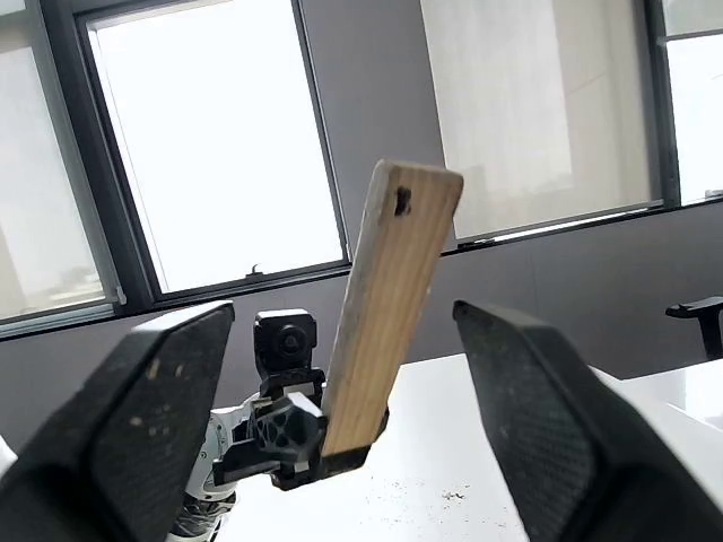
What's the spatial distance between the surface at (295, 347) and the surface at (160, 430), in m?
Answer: 0.228
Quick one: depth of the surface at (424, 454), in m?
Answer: 0.577
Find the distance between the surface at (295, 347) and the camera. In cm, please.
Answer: 29.6
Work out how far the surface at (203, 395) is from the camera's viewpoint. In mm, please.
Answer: 86
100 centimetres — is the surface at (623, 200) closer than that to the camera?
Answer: No
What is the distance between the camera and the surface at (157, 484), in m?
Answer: 0.068
